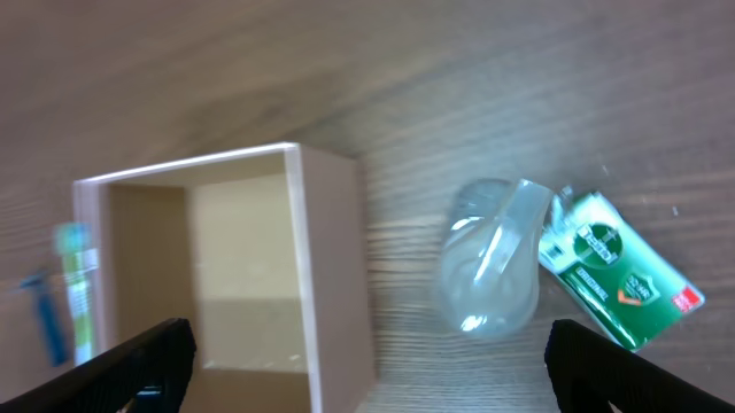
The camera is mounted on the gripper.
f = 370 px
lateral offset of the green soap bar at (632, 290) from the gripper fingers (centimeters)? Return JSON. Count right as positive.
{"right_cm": 16.3}

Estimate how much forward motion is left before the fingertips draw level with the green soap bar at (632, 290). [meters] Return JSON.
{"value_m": 0.112}

